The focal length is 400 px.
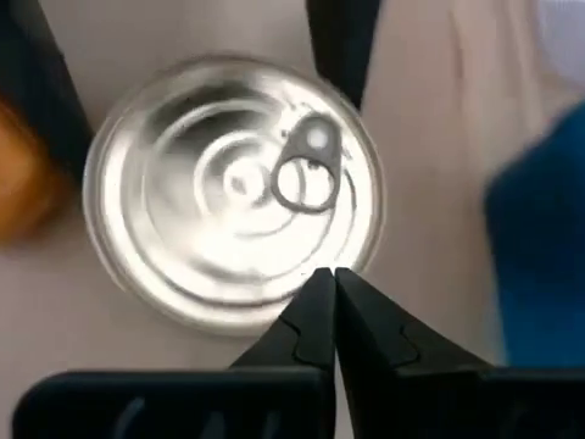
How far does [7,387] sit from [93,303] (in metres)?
0.035

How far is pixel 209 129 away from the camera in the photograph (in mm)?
116

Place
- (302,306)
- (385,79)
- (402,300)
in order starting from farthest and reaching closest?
1. (385,79)
2. (402,300)
3. (302,306)

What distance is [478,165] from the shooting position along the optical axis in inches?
7.11

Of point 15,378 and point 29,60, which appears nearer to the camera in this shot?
point 29,60

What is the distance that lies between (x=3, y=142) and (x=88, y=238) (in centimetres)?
4.5

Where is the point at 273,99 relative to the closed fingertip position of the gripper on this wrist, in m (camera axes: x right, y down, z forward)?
(-0.018, -0.053, 0.007)

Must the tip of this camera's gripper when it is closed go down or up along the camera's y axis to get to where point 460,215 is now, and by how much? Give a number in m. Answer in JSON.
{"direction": "up", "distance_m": 0.020}

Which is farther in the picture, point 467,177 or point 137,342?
point 467,177

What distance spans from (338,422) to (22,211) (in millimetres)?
127

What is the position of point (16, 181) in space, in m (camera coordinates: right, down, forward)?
(-0.078, -0.011, 0.112)

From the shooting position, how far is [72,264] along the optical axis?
14.1cm

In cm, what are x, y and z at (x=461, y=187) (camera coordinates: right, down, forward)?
(7.6, -1.5, 17.6)

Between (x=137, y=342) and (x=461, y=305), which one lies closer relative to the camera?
(x=137, y=342)

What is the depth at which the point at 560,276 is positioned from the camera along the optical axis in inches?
5.35

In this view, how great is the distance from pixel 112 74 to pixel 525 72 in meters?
0.197

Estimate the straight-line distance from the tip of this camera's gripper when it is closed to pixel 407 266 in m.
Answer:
0.065

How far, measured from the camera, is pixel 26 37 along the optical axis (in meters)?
0.096

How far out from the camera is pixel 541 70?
0.658 feet

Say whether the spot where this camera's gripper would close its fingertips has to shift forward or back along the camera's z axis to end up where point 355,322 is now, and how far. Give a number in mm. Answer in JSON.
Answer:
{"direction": "back", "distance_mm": 31}

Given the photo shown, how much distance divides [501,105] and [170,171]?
16.3 centimetres

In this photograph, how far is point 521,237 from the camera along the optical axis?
0.153m

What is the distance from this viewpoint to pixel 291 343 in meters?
0.065

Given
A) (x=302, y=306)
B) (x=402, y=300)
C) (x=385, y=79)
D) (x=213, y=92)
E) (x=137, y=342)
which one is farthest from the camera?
(x=385, y=79)

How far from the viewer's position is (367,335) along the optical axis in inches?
2.78

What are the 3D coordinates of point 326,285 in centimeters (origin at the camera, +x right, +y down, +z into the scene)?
(0.8, 1.5, 9.2)

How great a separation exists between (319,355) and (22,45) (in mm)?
100
